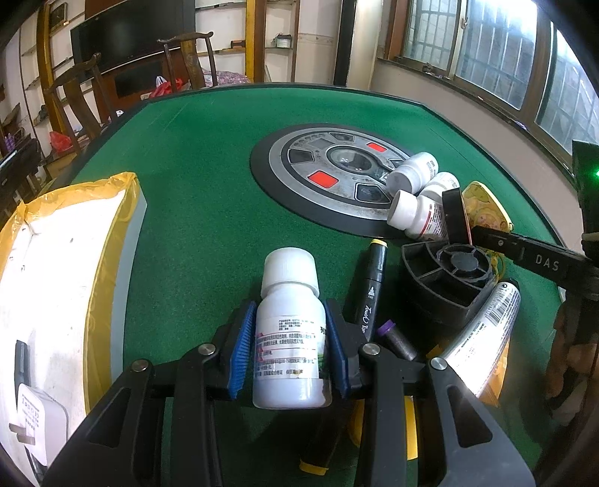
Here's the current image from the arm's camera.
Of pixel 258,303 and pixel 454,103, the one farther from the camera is pixel 454,103.
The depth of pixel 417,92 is 1126 millimeters.
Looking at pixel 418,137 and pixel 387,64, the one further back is pixel 387,64.
